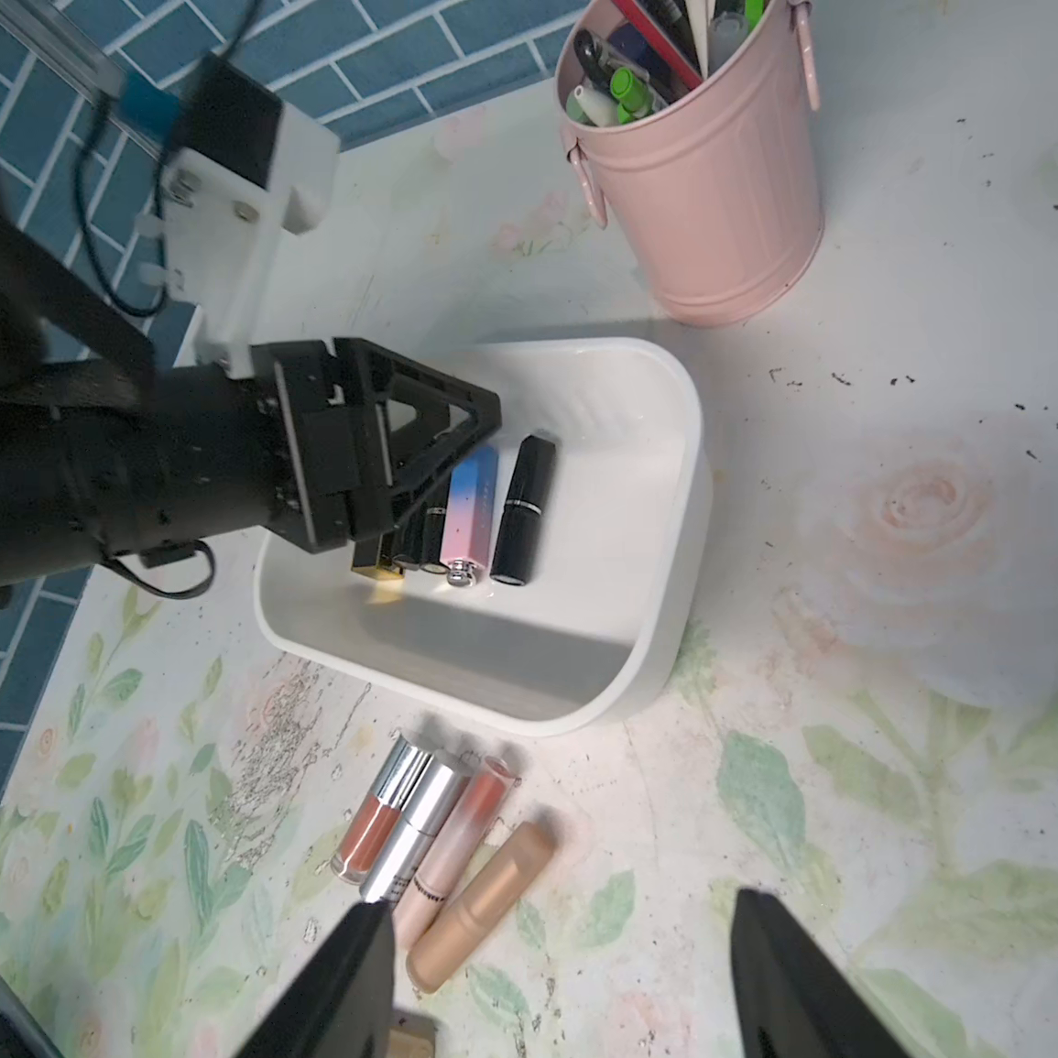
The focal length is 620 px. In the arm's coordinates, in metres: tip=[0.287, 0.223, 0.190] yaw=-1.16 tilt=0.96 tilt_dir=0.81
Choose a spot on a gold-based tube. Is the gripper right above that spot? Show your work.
Gold-based tube: pixel (377, 570)
Spot straight below the gripper: (778, 877)
Gap right in the image ≈ -0.212 m
Gap up in the image ≈ 0.154 m
Image right, in the arm's axes = (cos(yaw), sin(yaw)) = (cos(-1.16), sin(-1.16)) = (0.399, -0.917)
Image up, in the arm's axes = (-sin(yaw), cos(yaw)) = (0.917, 0.399)
Move = gap right × image right + gap up × image up = -0.212 × (0.399, -0.917) + 0.154 × (0.917, 0.399) = (0.057, 0.256) m
Goal = tip + move = (0.287, 0.223) + (0.057, 0.256) = (0.344, 0.479) m
Length of the move = √(0.057² + 0.256²) = 0.262 m
Lined up (within 0.02 m)? 0.262 ≥ 0.02, so no
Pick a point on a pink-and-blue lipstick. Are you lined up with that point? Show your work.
Pink-and-blue lipstick: pixel (467, 516)
Spot straight below the gripper: (778, 877)
Gap right in the image ≈ -0.140 m
Gap up in the image ≈ 0.169 m
Image right, in the arm's axes = (cos(yaw), sin(yaw)) = (cos(-1.16), sin(-1.16)) = (0.399, -0.917)
Image up, in the arm's axes = (-sin(yaw), cos(yaw)) = (0.917, 0.399)
Move = gap right × image right + gap up × image up = -0.140 × (0.399, -0.917) + 0.169 × (0.917, 0.399) = (0.099, 0.196) m
Goal = tip + move = (0.287, 0.223) + (0.099, 0.196) = (0.386, 0.419) m
Length of the move = √(0.099² + 0.196²) = 0.220 m
Lined up (within 0.02 m)? 0.220 ≥ 0.02, so no
